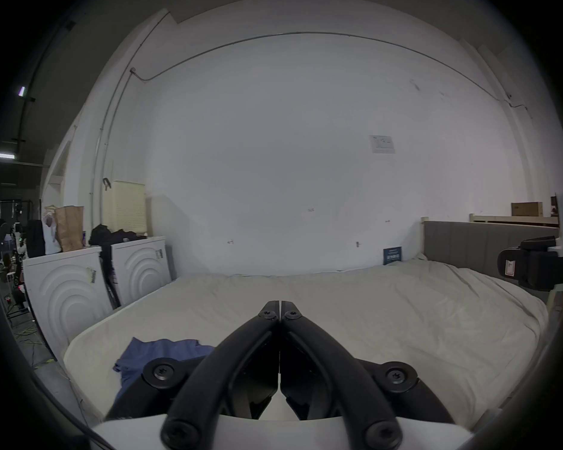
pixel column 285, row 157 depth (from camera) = 1.238 m.
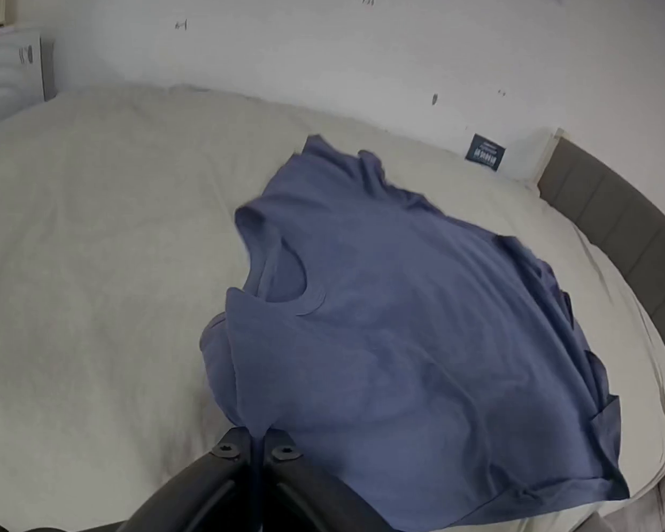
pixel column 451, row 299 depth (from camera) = 0.347 m.
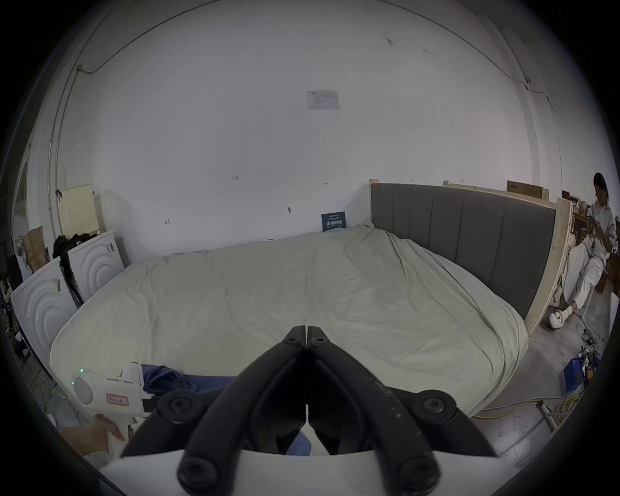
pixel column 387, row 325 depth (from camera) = 0.401 m.
